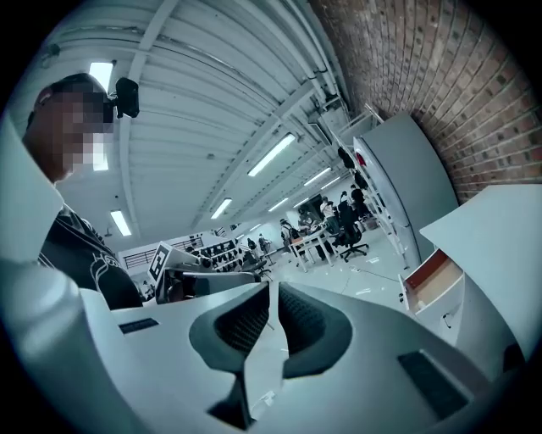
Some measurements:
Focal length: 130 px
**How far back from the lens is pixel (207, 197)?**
131.1 in

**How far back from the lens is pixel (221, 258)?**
162.0 in

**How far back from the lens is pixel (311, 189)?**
179.1 in

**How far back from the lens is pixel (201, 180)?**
103.3 in

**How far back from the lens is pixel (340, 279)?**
75.4 in

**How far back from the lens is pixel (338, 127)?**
89.0 in

